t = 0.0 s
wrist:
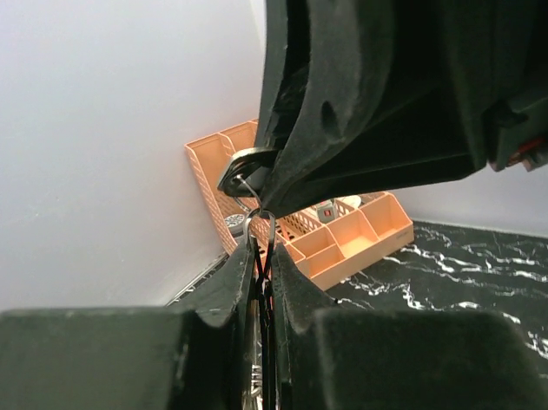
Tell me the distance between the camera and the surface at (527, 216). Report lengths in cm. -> 65.3 centimetres.
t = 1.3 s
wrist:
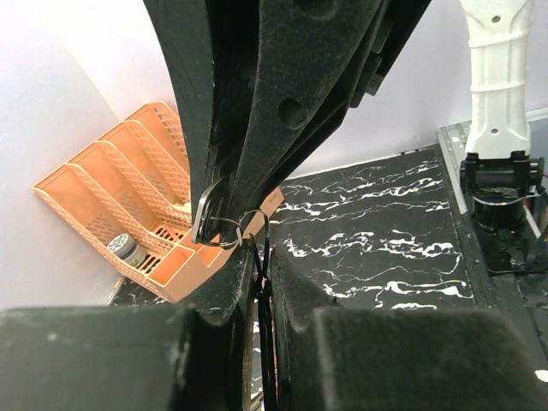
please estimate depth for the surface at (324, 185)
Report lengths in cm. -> 74.7 centimetres.
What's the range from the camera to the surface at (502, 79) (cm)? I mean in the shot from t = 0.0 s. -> 5.8 centimetres.
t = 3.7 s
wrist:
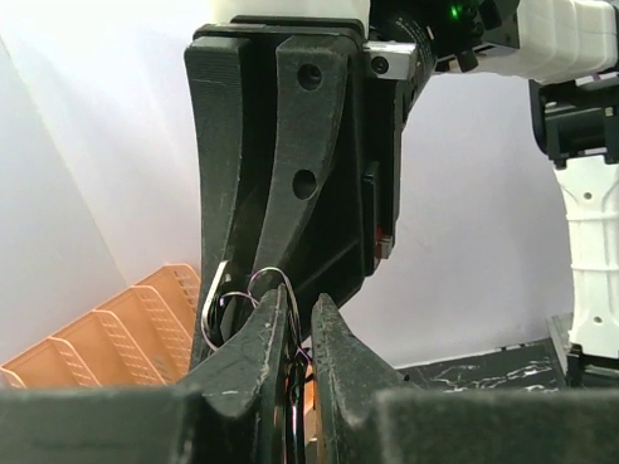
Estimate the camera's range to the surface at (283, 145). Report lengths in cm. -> 15.6 centimetres.
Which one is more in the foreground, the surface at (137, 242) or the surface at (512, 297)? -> The surface at (512, 297).
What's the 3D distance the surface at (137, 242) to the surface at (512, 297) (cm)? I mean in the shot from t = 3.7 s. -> 67.6 centimetres.
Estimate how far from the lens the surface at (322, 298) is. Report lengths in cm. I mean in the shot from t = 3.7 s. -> 13.5 centimetres.
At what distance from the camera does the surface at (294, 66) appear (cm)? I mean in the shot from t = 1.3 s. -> 7.7 centimetres.
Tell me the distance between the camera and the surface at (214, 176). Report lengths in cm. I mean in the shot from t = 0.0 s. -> 79.3 centimetres.
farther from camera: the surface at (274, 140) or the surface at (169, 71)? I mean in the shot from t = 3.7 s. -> The surface at (169, 71).
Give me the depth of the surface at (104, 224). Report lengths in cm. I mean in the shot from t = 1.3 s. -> 78.5 centimetres.
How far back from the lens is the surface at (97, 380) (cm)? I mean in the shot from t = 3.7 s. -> 74.7 centimetres.
